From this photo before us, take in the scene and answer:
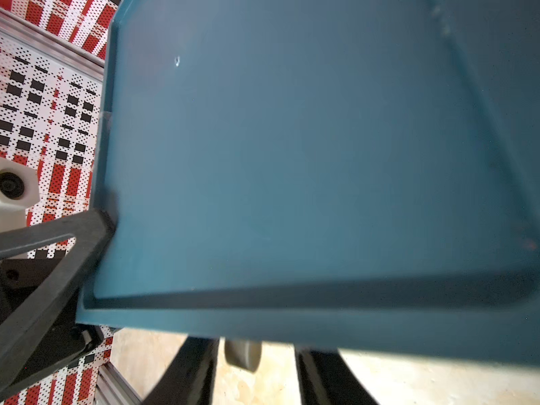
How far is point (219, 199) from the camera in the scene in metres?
0.070

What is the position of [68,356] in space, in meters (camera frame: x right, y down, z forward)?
(-0.121, 0.086, 0.127)

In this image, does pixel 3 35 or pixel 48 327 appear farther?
pixel 3 35

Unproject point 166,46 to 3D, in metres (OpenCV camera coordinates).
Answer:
(-0.055, -0.077, 0.115)

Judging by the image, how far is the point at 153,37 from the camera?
12.8 centimetres

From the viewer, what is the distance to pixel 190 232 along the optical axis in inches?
3.00

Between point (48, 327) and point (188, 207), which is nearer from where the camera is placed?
point (188, 207)

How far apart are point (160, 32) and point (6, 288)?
0.152 meters

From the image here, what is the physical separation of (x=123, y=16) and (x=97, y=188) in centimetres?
13.2

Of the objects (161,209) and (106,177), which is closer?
(161,209)

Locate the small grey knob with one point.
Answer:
(243,354)

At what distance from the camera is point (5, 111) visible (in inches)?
17.88

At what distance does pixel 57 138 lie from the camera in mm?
528

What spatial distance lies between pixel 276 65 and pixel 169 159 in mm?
56

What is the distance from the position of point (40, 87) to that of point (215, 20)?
695mm

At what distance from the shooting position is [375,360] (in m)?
0.233

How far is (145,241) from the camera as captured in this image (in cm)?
9.4

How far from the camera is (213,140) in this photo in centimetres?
7.8
